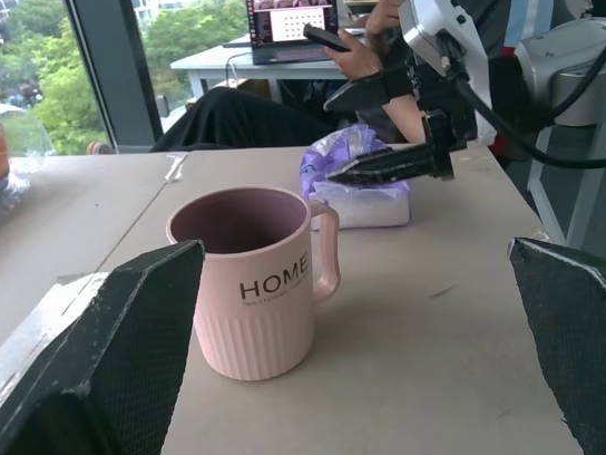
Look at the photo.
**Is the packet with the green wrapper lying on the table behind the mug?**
The packet on the table behind the mug has a purple wrapper, not a green one.

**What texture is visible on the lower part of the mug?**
The lower part of the mug has vertical ridges.

**distance from camera to the spot at pixel <236, 441>, in mm?**
236

**quick q: the point at <485, 5> under 400 mm from the cam? Write 1 for yes and 0 for no.**
0

**From the camera, how far is the open laptop at <292, 12>, in mm?**
1038

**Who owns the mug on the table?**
The photo cannot show that.

